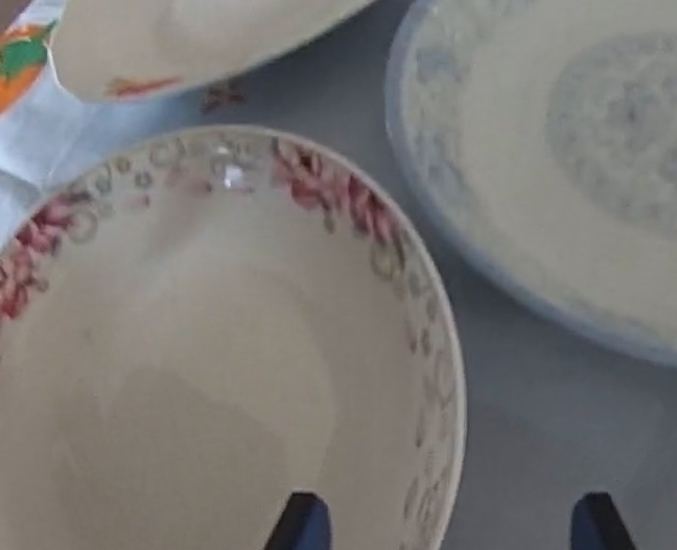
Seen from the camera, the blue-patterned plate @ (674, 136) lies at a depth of 17 centimeters.
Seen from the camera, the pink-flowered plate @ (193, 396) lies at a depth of 19 centimeters.
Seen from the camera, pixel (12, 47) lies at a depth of 34 centimeters.
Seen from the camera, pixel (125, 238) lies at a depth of 21 centimeters.
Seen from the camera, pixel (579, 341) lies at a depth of 16 centimeters.
